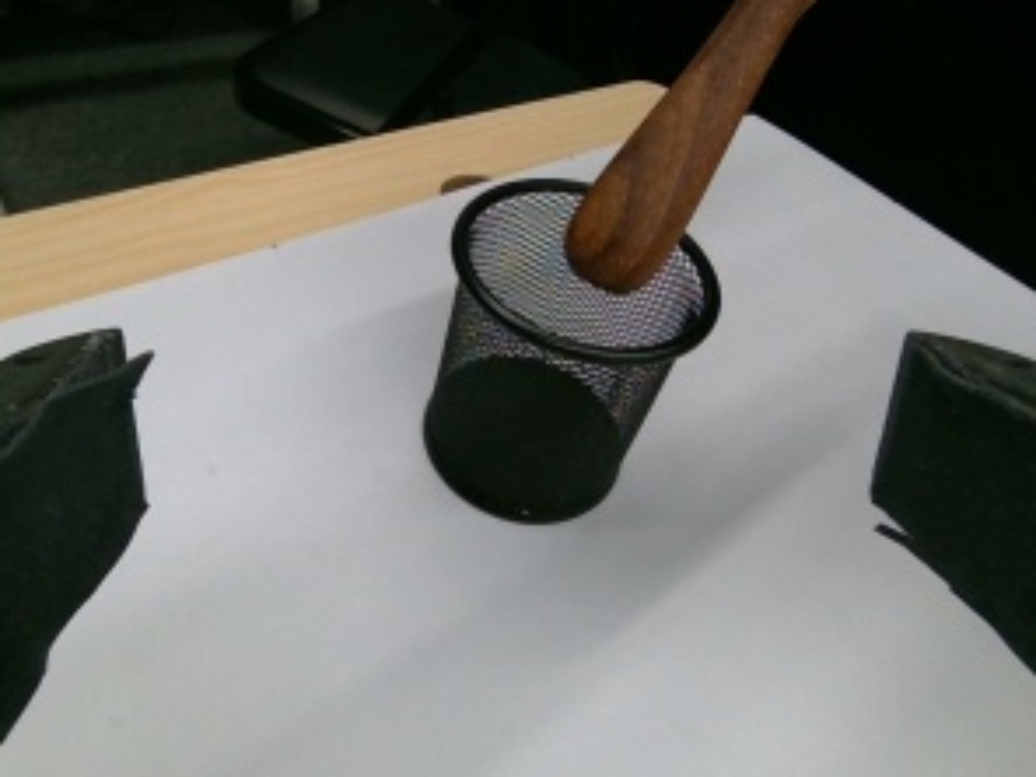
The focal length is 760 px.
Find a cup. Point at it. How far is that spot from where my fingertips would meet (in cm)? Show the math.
Where the fingertips would meet: pixel (526, 370), depth ~ 11.2 cm
Cup: pixel (568, 358), depth ~ 22.4 cm
Ahead = object depth - fingertip depth = 22.4 - 11.2 = 11.2 cm
Right of the fingertips ~ 2.2 cm
Down from the fingertips ~ -0.2 cm
Distance = sqrt(ahead**2 + right**2 + down**2) = sqrt(11.2**2 + 2.2**2 + (-0.2)**2) = 11.4 cm
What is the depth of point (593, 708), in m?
0.248
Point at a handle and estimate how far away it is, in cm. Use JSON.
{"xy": [673, 155], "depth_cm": 21.0}
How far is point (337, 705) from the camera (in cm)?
23.6
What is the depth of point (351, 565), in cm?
26.9
